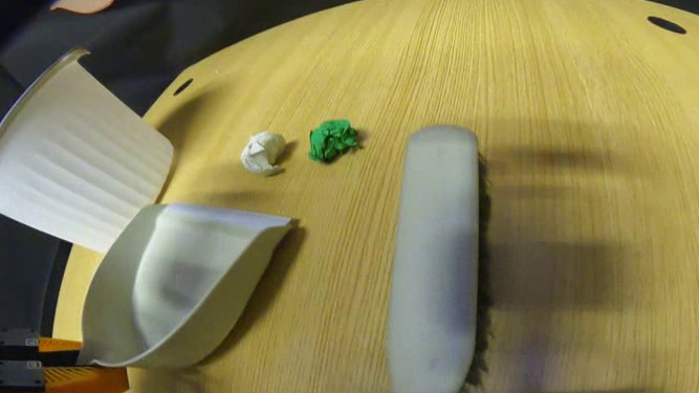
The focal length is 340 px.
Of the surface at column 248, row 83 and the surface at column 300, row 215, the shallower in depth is the surface at column 300, row 215.
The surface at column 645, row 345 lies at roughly 10 cm from the camera.
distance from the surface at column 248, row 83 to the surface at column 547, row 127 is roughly 38 cm
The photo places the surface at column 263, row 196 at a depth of 28 cm.
